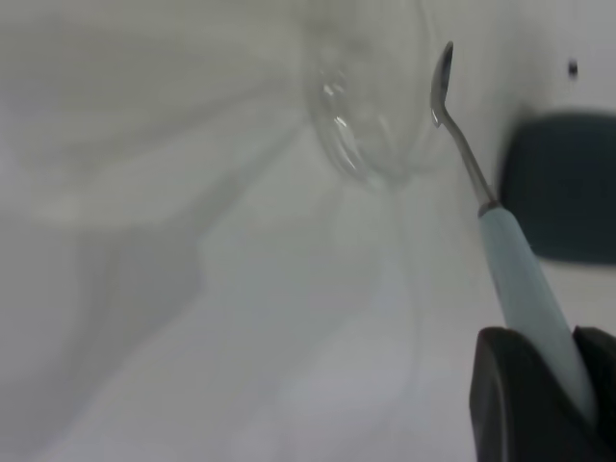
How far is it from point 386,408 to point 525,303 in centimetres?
19.2

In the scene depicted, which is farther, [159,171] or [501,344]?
[159,171]

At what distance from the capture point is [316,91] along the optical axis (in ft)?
0.707

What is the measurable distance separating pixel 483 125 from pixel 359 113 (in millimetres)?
122

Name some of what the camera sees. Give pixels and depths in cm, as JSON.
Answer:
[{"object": "spoon", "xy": [525, 288], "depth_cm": 11.9}, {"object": "lid", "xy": [371, 107], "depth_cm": 24.3}]

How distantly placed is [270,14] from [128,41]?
0.181ft

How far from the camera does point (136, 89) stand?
0.159m

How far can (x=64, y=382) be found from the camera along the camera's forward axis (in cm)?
15.5

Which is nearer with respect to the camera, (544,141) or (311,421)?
(311,421)

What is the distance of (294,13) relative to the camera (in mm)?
201

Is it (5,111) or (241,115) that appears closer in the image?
(5,111)

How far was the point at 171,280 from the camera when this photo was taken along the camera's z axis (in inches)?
6.98

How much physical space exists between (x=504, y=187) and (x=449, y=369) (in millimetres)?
116

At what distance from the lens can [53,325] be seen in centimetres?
15.0

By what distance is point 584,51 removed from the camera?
17.82 inches

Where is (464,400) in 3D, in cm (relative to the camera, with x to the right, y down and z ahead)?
(9.5, 10.4, 37.6)

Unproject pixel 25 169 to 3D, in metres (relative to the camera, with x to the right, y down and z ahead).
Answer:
(-0.068, -0.016, 0.140)

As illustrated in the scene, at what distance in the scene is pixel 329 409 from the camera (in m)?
0.255
